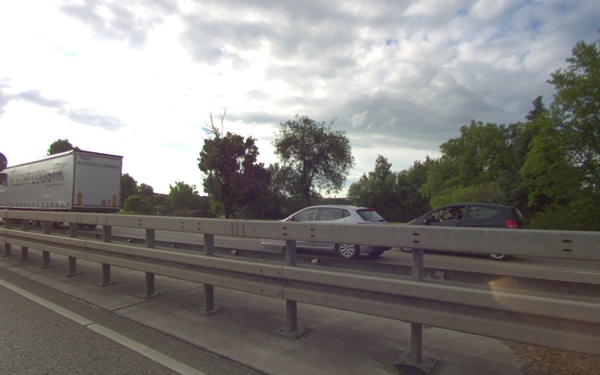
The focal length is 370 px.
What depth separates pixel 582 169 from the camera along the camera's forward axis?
15.0m

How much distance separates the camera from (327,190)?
73.0 feet

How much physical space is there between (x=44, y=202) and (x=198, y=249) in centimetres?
1463

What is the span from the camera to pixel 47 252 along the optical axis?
9861 millimetres

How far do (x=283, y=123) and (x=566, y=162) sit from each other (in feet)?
45.5

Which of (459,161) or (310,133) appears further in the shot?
(459,161)

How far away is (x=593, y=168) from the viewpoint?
47.9 feet

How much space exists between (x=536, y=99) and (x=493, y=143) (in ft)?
76.8

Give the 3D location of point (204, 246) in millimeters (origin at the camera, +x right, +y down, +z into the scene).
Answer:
(-3099, 1872, 12007)

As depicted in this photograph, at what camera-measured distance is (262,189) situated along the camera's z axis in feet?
83.2

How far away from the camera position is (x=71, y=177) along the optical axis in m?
18.4

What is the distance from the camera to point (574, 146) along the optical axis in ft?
49.3

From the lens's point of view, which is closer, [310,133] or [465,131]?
[310,133]

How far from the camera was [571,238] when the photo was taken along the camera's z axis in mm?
2580

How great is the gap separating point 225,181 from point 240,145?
2.60 meters

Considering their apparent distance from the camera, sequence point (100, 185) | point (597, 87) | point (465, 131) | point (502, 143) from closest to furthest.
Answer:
1. point (597, 87)
2. point (100, 185)
3. point (502, 143)
4. point (465, 131)

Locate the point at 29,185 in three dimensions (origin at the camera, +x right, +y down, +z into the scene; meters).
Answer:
(-16.75, -0.10, 22.34)

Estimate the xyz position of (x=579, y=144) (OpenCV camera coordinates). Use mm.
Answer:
(10309, -1532, 14463)

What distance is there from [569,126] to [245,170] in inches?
694

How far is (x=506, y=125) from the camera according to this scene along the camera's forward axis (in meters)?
46.8

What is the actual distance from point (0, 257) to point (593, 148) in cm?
1959

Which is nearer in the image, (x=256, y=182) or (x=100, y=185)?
(x=100, y=185)

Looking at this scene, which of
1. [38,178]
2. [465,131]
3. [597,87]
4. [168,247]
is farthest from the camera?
[465,131]
